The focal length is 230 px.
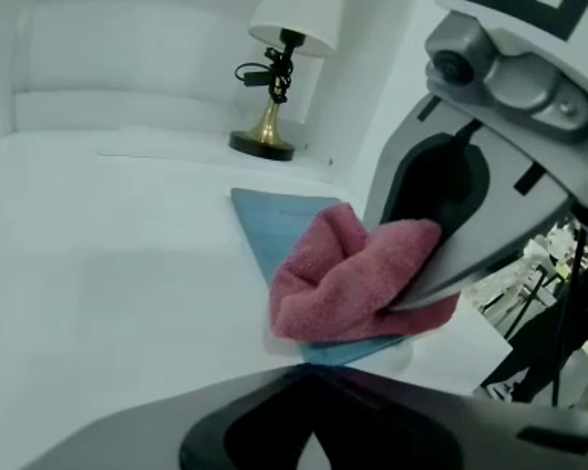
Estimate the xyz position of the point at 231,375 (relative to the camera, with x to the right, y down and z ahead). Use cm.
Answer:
(-2.9, 6.3, 9.2)

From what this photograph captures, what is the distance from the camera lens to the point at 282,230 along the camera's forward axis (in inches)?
8.38

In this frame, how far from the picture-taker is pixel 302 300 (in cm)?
8.8

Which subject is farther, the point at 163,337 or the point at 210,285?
the point at 210,285

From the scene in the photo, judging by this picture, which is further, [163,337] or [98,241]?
[98,241]

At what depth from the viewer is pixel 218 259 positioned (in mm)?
161

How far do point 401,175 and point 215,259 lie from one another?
13.3 cm

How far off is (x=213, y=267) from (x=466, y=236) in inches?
5.79

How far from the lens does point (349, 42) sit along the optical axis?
16.05 inches

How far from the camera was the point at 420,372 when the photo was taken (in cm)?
11.5

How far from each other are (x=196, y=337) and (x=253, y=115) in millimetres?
531

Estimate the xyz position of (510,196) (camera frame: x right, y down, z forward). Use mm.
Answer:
(82, -16, 67)

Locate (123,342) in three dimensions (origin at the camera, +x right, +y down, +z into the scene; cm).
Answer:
(-8.1, 4.9, 8.9)

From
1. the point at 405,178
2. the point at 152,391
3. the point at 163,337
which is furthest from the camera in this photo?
the point at 405,178

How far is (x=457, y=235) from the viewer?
87 mm

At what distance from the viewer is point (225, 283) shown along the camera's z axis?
0.14 meters

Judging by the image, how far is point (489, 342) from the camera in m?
0.15

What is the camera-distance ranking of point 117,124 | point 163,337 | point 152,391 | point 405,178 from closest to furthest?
point 152,391 → point 163,337 → point 405,178 → point 117,124

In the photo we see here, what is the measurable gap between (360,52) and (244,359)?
0.53m

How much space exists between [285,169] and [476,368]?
1.282 ft

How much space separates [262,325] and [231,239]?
86 mm

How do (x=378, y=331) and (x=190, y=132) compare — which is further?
(x=190, y=132)

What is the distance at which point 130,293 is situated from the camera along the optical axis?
114 mm
